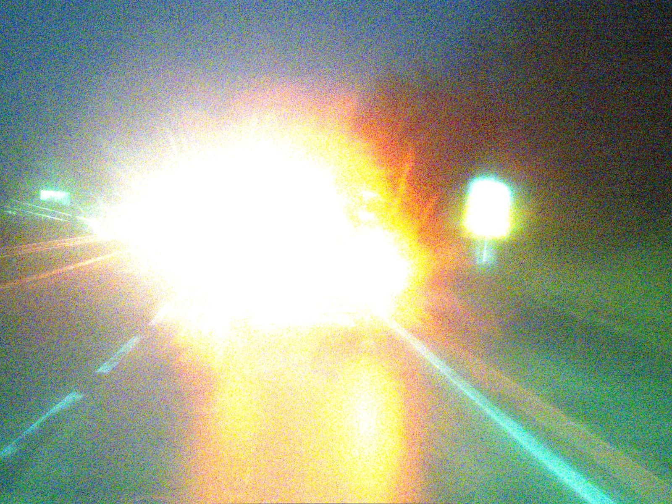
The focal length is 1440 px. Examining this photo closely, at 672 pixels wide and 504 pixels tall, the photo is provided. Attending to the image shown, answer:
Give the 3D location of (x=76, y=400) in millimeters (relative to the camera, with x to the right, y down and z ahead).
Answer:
(-2128, 1213, 11800)

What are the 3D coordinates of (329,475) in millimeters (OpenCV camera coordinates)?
(-38, 1331, 8650)

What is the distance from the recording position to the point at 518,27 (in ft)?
130

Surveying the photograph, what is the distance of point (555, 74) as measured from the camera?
39543mm

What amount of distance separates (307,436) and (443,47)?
30841mm

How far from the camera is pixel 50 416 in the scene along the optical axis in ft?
36.3

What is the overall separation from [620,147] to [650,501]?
32.5 meters

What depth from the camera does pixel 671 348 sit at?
16.6 meters

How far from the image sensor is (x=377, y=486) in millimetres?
8304

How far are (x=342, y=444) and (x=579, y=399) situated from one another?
8.28ft

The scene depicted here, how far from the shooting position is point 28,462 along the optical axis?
8837 mm

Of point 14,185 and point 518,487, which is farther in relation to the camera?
point 14,185

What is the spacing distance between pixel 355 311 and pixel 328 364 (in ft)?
2.48

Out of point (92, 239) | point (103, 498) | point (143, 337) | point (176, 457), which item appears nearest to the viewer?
point (103, 498)

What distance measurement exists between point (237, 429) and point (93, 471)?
1.78 metres

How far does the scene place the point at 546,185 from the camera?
131 ft

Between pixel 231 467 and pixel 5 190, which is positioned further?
pixel 5 190

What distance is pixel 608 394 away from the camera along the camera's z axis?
11.8 metres

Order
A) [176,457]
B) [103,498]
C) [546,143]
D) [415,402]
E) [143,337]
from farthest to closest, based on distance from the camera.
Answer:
[546,143] > [143,337] > [415,402] > [176,457] > [103,498]

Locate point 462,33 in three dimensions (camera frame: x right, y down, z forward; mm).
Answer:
(3495, -5990, 39782)

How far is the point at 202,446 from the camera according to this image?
31.4 ft

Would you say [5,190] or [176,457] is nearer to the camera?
[176,457]

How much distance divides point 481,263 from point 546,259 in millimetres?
1793
